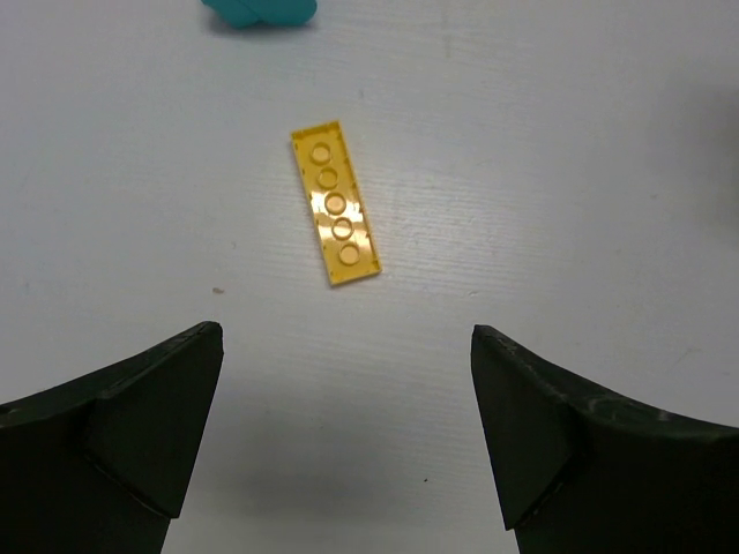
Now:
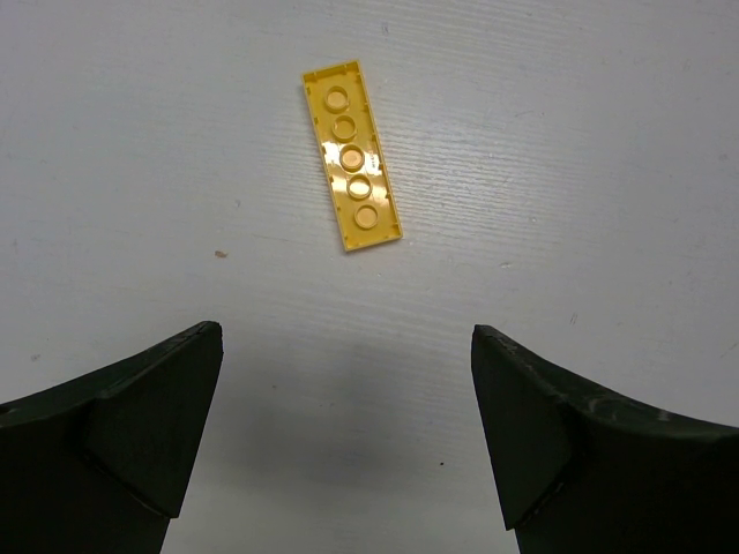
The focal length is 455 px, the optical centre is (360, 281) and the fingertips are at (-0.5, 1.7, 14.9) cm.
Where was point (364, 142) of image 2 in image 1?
[346, 189]
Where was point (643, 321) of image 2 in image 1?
[598, 340]
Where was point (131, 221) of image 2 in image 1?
[135, 262]
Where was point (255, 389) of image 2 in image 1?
[250, 413]
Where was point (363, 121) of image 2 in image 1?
[344, 171]
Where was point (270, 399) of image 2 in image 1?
[264, 423]
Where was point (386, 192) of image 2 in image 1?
[366, 232]
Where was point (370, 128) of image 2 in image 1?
[350, 177]
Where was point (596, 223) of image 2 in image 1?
[551, 255]
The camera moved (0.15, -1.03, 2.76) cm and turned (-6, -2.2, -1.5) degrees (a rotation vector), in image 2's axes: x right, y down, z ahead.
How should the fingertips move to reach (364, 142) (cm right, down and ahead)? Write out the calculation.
In image 1: (346, 189)
Lens distortion: small
With the camera's turn undone = (346, 189) rotated by (6, 2.2, 1.5) degrees = (366, 138)
Disparity in y = 138 - 142 = -4 px, too small to triangulate
Depth: about 23.9 cm
Right of the camera = (x - centre x) * depth / focal length = (364 - 360) * 23.9 / 455 = 0.2 cm
Down from the camera = (y - centre y) * depth / focal length = (142 - 281) * 23.9 / 455 = -7.3 cm
Offset = (right, down, depth) - fingertips = (0.2, -7.3, 23.9) - (-0.5, 1.7, 14.9) = (0.7, -9.0, 9.0) cm
Would the fingertips close on that exact spot? no
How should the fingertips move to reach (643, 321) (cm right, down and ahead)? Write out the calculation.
In image 1: (598, 340)
Lens distortion: small
With the camera's turn undone = (598, 340) rotated by (6, 2.2, 1.5) degrees = (617, 299)
Disparity in x = 617 - 643 = -26 px
Pixels from centre = 617 - 360 = 257 px
Depth = (focal length * move right - pixels from centre * move ahead) / disparity = (455 * 0.15 - 257 * 2.76) / (-26) = (68.25 - 709.32) / (-26) = -641.07 / (-26) = 24.7 cm
Right of the camera: about 15.6 cm
Down from the camera: about 2.2 cm
Offset = (right, down, depth) - fingertips = (15.6, 2.2, 24.7) - (-0.5, 1.7, 14.9) = (16.1, 0.5, 9.8) cm
Would the fingertips close on that exact spot? no
